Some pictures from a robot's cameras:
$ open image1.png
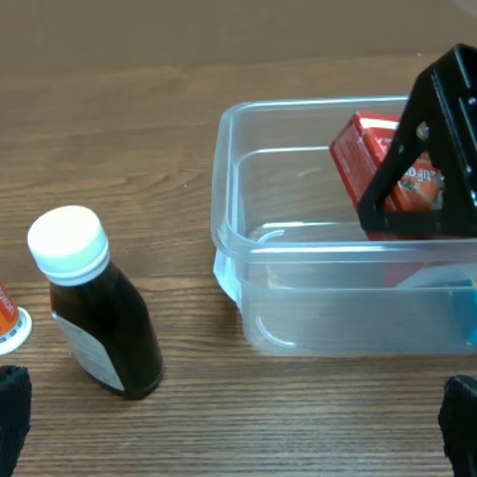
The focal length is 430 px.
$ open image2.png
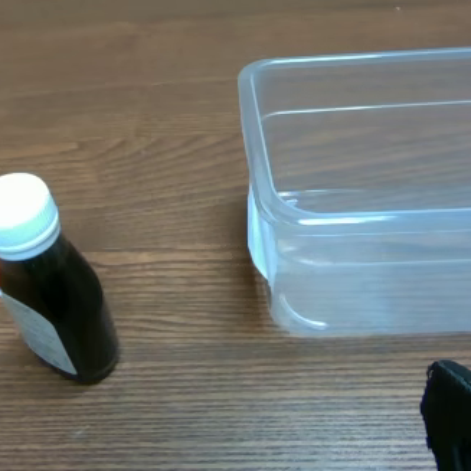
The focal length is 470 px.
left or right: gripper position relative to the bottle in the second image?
right
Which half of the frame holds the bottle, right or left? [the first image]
left
